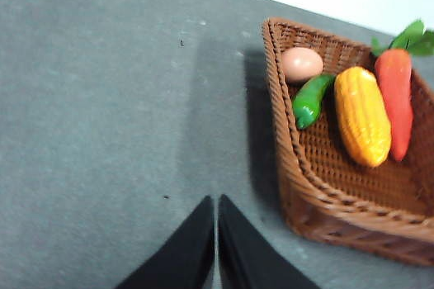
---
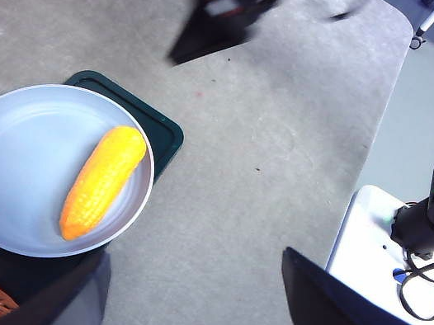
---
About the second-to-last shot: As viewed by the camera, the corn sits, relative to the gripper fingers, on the right.
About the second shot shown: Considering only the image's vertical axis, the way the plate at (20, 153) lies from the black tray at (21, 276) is up.
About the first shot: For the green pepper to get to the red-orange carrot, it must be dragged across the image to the right.
